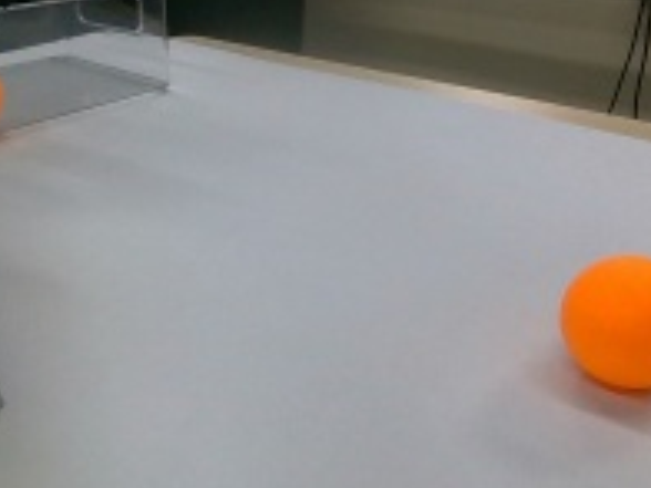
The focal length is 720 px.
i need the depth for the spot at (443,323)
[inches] Roughly 10.3 inches
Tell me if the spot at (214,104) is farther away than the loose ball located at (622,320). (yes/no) Yes
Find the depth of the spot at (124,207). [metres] Roughly 0.343 metres
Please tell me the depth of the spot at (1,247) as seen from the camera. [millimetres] Roughly 304 millimetres
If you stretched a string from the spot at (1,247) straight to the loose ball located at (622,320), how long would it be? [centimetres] Roughly 24.4 centimetres
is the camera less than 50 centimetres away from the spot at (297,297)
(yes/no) Yes
